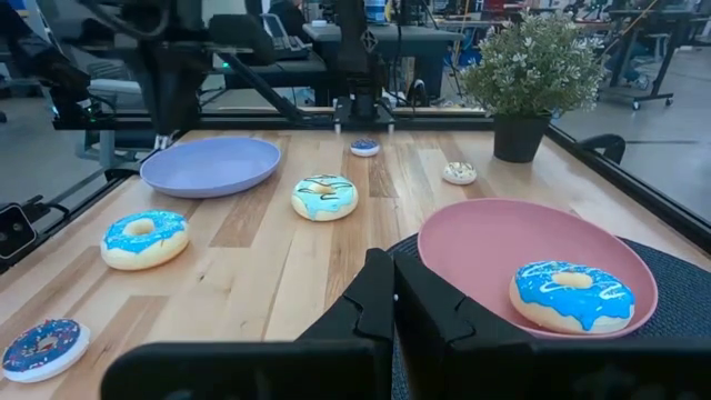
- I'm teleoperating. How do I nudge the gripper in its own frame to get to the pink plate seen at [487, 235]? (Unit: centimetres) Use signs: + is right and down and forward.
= (+12.6, +11.1, +24.9)
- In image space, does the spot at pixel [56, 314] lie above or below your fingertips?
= below
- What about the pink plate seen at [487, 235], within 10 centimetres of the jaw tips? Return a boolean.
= false
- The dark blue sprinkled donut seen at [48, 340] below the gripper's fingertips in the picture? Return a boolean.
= true
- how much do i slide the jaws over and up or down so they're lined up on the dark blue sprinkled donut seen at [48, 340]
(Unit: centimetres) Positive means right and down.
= (-23.0, +12.6)
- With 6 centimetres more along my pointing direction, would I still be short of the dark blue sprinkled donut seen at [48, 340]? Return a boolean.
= true
